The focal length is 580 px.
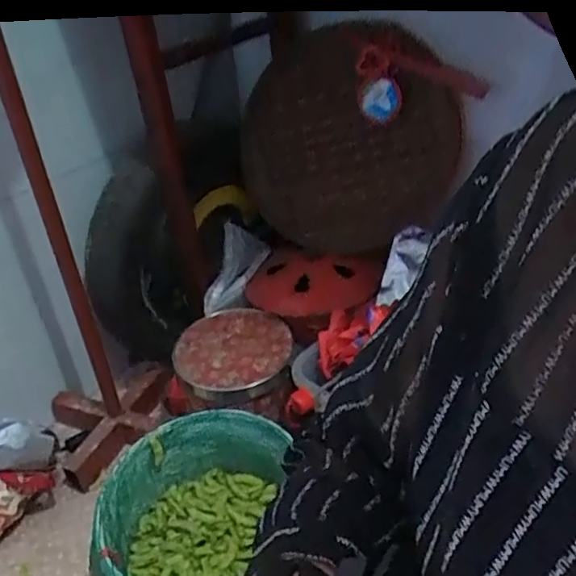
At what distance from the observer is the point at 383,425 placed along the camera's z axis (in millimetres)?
320

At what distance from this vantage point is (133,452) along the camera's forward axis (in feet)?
2.951

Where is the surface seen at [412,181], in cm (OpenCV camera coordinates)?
(27.0, -23.0, 125.9)

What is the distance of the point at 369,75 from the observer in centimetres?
123.7

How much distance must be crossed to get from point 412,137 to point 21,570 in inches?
46.73

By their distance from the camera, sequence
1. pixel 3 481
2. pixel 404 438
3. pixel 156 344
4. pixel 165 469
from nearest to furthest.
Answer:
1. pixel 404 438
2. pixel 165 469
3. pixel 3 481
4. pixel 156 344

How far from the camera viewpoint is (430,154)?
1.250 meters

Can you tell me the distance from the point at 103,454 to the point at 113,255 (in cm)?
44.2

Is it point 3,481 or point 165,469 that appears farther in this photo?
point 3,481

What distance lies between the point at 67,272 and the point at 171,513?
53.6cm

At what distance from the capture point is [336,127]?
1.300m

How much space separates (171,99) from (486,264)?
3.518ft

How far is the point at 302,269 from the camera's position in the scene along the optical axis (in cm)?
132.7

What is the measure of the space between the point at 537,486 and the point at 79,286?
1.171 meters

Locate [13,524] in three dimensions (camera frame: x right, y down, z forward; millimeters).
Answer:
(-562, 484, 1188)

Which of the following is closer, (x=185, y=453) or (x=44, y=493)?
(x=185, y=453)

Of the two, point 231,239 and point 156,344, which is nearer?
point 231,239

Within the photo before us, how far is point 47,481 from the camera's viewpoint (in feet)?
3.964

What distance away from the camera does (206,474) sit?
99.1 cm

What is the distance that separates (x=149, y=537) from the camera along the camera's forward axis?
0.902 m

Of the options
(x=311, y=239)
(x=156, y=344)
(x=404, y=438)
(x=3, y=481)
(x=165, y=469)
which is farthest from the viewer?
(x=156, y=344)

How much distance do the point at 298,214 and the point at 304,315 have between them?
0.307 meters

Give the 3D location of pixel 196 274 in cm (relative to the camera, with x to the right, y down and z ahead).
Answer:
(-23.5, -3.4, 148.9)
